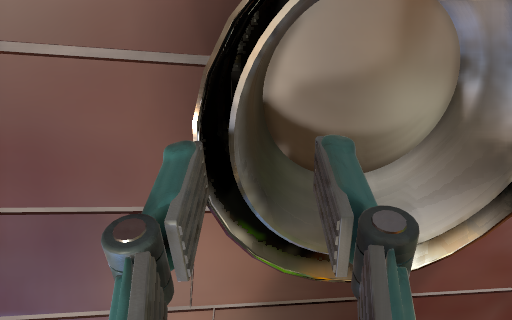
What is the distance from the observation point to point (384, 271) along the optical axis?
88mm

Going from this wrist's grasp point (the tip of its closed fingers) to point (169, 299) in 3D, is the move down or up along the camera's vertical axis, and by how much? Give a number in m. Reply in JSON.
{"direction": "down", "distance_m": 0.030}

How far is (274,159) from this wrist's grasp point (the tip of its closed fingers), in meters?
0.075

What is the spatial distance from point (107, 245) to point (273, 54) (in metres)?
0.123

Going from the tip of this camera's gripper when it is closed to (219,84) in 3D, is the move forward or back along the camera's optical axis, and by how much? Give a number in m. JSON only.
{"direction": "forward", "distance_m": 0.030}

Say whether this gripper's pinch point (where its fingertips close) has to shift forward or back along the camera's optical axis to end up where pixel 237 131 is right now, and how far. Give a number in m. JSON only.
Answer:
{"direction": "forward", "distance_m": 0.021}

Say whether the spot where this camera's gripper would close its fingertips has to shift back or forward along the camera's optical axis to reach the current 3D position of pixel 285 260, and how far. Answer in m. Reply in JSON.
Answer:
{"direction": "forward", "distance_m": 0.062}

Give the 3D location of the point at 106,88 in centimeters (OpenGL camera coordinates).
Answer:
(-7.3, 3.5, -19.4)

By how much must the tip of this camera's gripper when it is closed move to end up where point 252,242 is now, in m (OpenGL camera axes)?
(-0.003, -0.029, -0.051)

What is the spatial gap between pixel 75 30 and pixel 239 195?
0.106 metres

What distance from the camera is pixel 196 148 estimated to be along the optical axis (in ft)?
0.451

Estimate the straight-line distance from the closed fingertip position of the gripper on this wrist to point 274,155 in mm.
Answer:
76

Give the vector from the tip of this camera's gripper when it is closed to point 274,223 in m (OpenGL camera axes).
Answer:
(0.007, -0.020, -0.050)

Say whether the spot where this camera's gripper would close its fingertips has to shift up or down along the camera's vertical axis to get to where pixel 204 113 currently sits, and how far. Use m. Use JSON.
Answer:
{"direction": "up", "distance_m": 0.027}

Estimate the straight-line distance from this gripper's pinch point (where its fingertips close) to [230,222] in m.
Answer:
0.047

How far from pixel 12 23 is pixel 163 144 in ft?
0.285

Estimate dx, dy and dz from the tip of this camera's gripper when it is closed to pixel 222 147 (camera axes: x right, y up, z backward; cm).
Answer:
(-1.7, 1.6, -4.9)

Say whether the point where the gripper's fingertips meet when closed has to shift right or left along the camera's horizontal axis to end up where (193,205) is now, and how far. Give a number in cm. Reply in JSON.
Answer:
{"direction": "left", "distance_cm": 2.1}

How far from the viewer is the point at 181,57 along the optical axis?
0.193 metres

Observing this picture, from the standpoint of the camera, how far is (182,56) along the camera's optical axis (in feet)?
0.634
